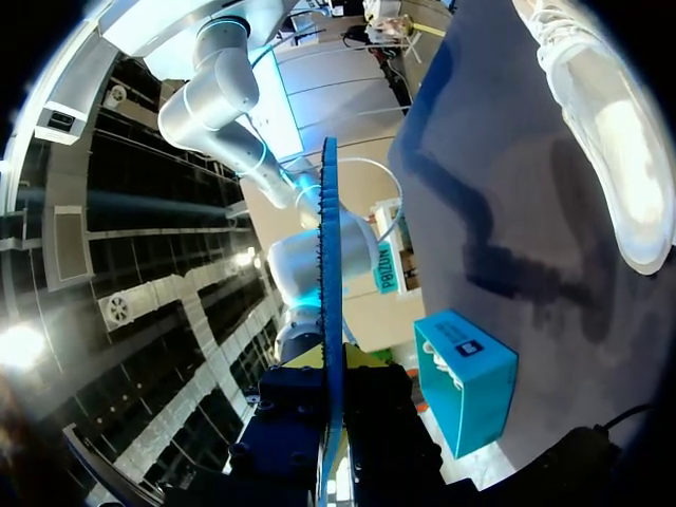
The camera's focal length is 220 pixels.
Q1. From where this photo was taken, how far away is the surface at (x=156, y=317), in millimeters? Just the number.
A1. 3410

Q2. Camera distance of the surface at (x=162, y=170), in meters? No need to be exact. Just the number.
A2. 3.90

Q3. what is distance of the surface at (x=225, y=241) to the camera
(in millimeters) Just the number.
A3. 6028

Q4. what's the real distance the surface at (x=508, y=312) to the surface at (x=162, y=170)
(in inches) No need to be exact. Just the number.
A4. 246

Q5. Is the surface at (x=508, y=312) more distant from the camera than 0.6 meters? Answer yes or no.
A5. no

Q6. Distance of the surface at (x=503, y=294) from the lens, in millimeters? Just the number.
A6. 360

